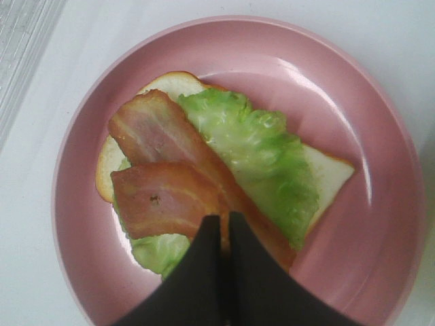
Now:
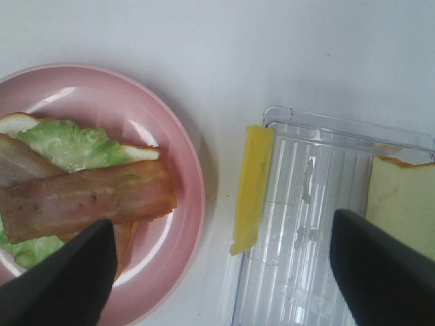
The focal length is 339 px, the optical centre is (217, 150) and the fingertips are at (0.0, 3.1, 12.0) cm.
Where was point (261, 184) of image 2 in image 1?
out of view
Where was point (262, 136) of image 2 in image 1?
out of view
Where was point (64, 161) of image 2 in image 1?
[222, 146]
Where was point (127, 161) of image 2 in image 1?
[305, 168]
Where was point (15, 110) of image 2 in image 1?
[182, 69]
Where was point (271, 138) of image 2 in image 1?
out of view
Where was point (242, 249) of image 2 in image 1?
out of view
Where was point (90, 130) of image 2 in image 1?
[267, 114]
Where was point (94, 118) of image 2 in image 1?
[269, 101]
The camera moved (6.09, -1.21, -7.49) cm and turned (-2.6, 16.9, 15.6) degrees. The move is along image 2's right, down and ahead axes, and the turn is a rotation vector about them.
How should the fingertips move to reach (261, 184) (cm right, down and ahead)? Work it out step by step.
Same point in image 1: out of view, so can't triangulate
Estimated depth ≈ 24.6 cm
Right of the camera = (x - centre x) · depth / focal length = (261 - 217) · 24.6 / 339 = 3.2 cm
Down from the camera = (y - centre y) · depth / focal length = (184 - 150) · 24.6 / 339 = 2.5 cm
From the fingertips = (right, down, depth) - fingertips = (3.2, 2.5, 24.6) - (0.0, 3.1, 12.0) = (3.2, -0.6, 12.6) cm
Between the fingers? no
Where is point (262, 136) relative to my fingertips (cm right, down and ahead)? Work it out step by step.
Same point in image 1: out of view, so can't triangulate
Estimated depth ≈ 23.1 cm
Right of the camera = (x - centre x) · depth / focal length = (262 - 217) · 23.1 / 339 = 3.1 cm
Down from the camera = (y - centre y) · depth / focal length = (136 - 150) · 23.1 / 339 = -1.0 cm
From the fingertips = (right, down, depth) - fingertips = (3.1, -1.0, 23.1) - (0.0, 3.1, 12.0) = (3.1, -4.1, 11.1) cm
Between the fingers? no
